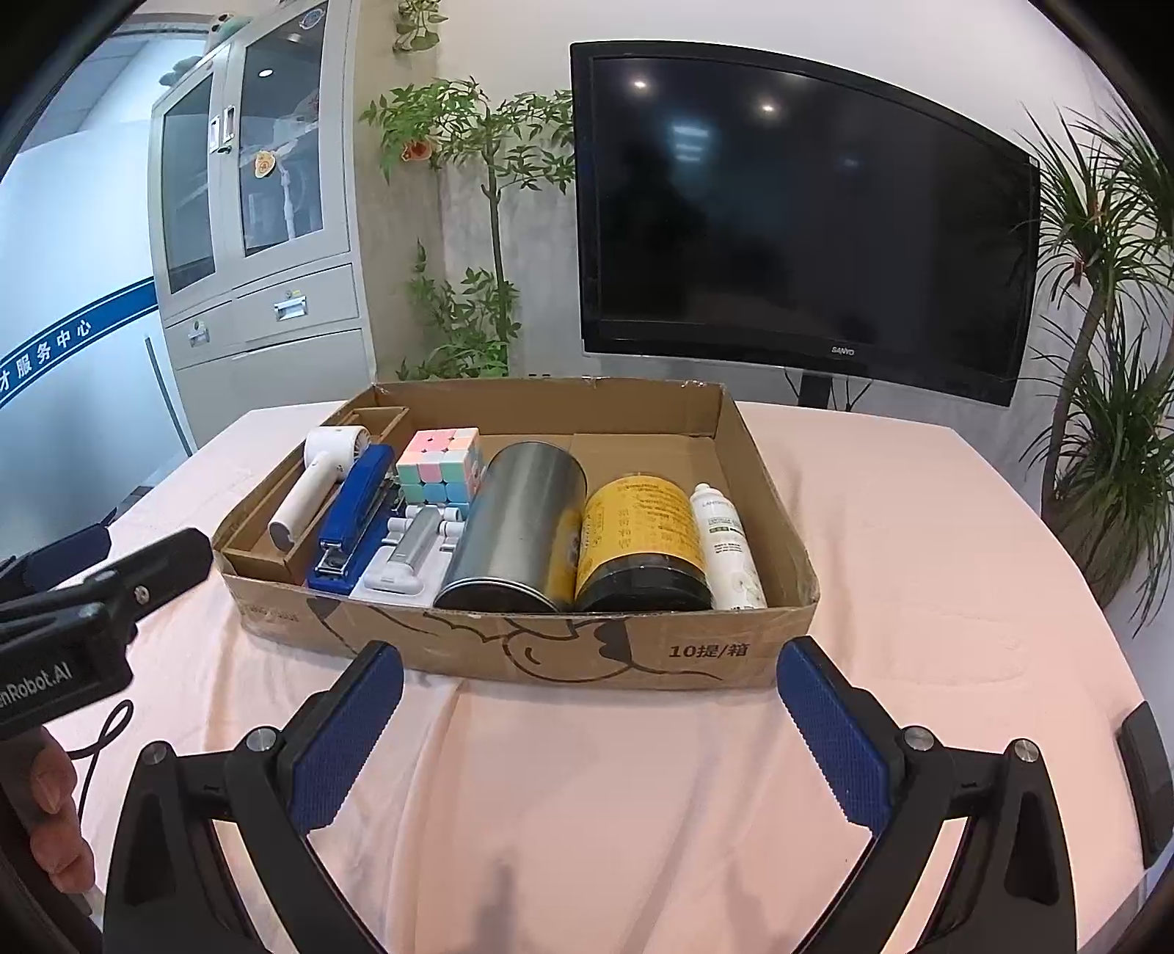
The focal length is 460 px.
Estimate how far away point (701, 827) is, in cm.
21.0
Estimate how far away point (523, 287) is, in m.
1.16
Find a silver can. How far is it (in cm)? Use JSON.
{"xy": [515, 561], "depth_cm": 28.4}
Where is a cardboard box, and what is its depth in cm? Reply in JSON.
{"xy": [679, 432], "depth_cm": 58.2}
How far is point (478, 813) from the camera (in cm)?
21.7
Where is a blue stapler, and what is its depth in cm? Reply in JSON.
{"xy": [352, 531], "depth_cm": 33.3}
